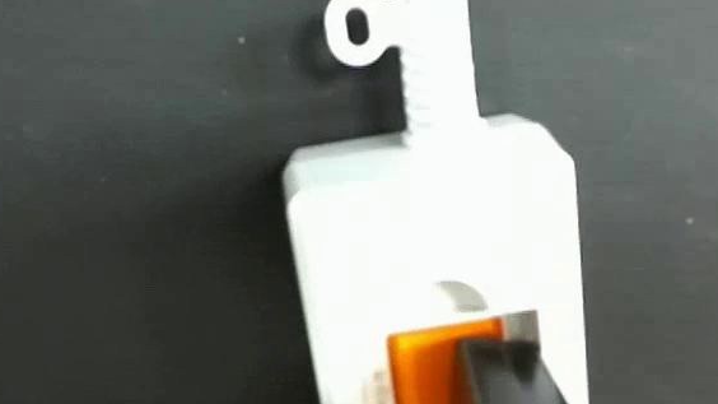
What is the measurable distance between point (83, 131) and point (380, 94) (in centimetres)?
6.1

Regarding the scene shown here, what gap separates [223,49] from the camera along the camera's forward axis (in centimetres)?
18.9

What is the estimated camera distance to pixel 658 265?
0.206m

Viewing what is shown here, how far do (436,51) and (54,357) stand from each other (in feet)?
0.354

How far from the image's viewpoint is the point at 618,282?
0.207 metres

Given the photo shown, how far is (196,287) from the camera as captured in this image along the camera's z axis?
0.660 ft

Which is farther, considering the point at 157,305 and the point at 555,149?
the point at 157,305

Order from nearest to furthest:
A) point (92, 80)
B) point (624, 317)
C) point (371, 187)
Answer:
point (371, 187) < point (92, 80) < point (624, 317)

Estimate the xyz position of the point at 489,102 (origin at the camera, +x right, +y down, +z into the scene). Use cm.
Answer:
(2.6, -2.0, 19.5)

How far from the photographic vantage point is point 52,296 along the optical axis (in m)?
0.200

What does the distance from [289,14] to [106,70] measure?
0.125 ft

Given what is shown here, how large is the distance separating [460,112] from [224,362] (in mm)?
79

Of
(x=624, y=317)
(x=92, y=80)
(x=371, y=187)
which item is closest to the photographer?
(x=371, y=187)

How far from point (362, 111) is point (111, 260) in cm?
6.2

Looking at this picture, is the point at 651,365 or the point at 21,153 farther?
the point at 651,365

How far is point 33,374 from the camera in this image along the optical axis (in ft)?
0.670

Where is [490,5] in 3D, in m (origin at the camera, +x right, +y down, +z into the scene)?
(0.026, -0.038, 0.190)

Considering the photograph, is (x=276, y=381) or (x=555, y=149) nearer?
(x=555, y=149)

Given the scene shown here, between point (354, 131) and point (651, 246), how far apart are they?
70mm

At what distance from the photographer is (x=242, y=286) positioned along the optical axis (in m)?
0.202

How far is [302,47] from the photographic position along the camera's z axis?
0.190 meters

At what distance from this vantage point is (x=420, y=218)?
0.161 m

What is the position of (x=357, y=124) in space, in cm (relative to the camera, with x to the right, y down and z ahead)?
(-0.1, -1.6, 19.4)
